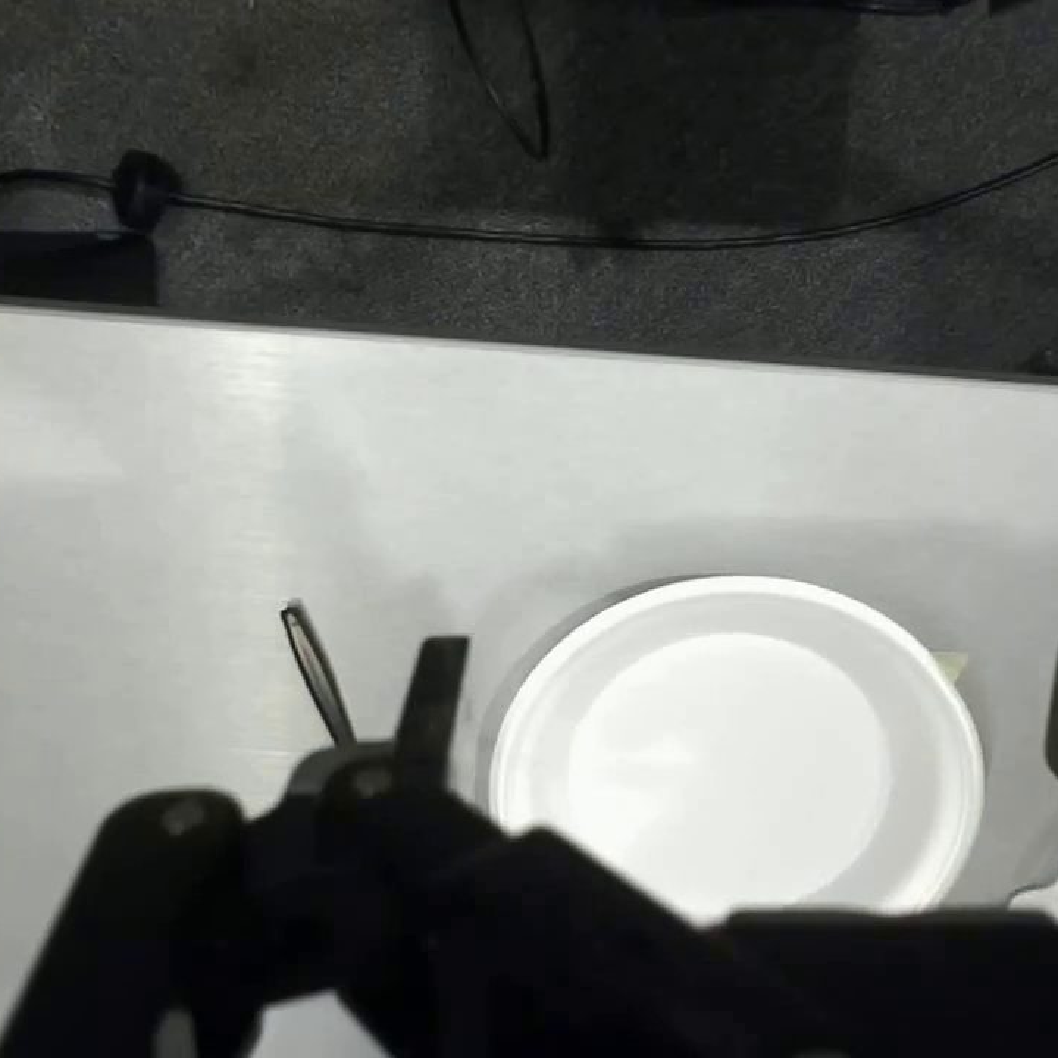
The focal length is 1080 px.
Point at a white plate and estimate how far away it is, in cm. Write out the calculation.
Position in the image: (738, 744)
Edge pixels: (492, 758), (977, 736)
Apparent span = sqrt((977 - 492)^2 + (758 - 736)^2) = 485 px
True span ≈ 21.9 cm
Distance = focal length * true span / apparent span = 1080 * 21.9 / 485 = 48.8 cm
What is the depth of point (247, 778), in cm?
53.2
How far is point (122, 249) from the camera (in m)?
1.157
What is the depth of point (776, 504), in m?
0.485
